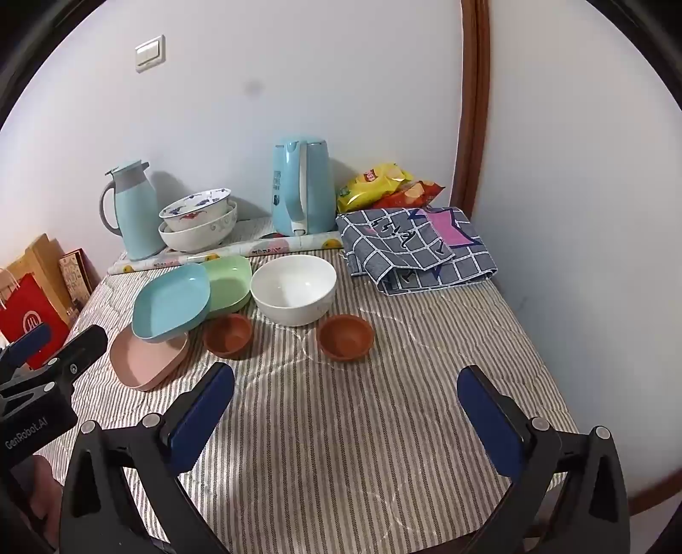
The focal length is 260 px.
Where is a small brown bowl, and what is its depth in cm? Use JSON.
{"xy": [344, 337], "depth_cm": 34.7}
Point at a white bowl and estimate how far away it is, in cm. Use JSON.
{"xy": [292, 289], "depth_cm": 40.3}
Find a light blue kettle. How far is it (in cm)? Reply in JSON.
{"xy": [136, 204], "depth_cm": 44.0}
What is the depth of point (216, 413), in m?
0.09
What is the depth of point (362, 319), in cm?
34.5
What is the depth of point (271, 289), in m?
0.39
